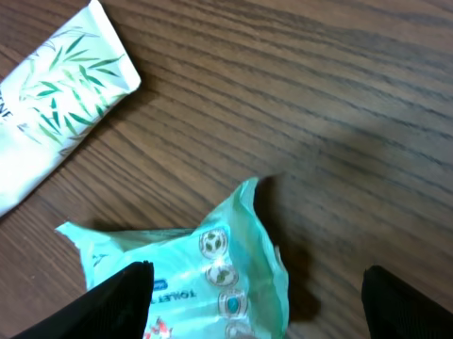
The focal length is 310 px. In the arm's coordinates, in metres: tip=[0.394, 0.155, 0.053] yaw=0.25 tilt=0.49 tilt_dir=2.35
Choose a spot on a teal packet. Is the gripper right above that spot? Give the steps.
Teal packet: at (219, 297)
Where the gripper would land: (279, 250)
Gap right in the picture: about -0.025 m
Gap up in the picture: about -0.021 m
Picture right, in the arm's axes = (cos(yaw), sin(yaw)) = (cos(0.25), sin(0.25)) = (0.969, 0.247)
Picture up, in the arm's axes = (-sin(yaw), cos(yaw)) = (-0.247, 0.969)
Move = gap right * picture right + gap up * picture up = -0.025 * (0.969, 0.247) + (-0.021) * (-0.247, 0.969) = (-0.019, -0.027) m
New position = tip + move = (0.394, 0.155) + (-0.019, -0.027) = (0.375, 0.128) m
Distance to move = sqrt((-0.019)^2 + (-0.027)^2) = 0.033 m
Lined up (within 0.02 m)? 0.033 >= 0.02, so no
